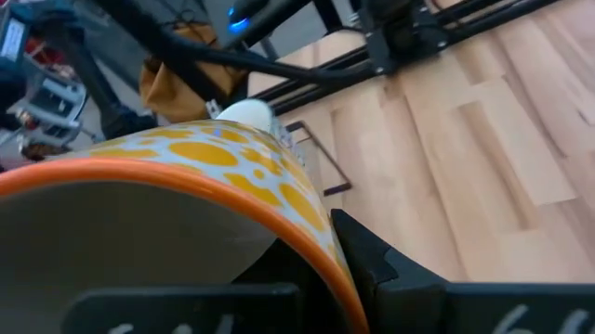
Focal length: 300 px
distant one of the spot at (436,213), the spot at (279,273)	The spot at (436,213).
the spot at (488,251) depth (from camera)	35.5 cm.
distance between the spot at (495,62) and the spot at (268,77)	47.5 cm.
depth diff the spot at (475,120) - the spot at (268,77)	-30.5 cm.
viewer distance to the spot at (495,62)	46.7 cm.
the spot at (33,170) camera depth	6.4 cm.
